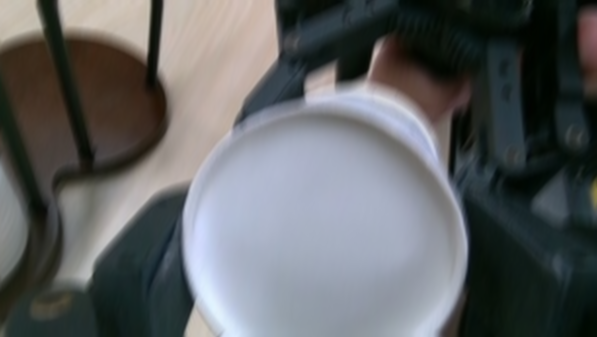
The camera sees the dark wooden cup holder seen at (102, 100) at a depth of 10 inches.
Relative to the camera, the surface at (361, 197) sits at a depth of 3 inches.
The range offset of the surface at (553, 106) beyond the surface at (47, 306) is 3 inches.
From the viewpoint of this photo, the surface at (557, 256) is 3 inches away.
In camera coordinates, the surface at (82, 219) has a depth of 8 inches.
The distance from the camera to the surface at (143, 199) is 9 inches.
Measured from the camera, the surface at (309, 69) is 6 inches away.
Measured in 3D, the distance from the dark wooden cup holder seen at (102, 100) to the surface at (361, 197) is 9 inches.
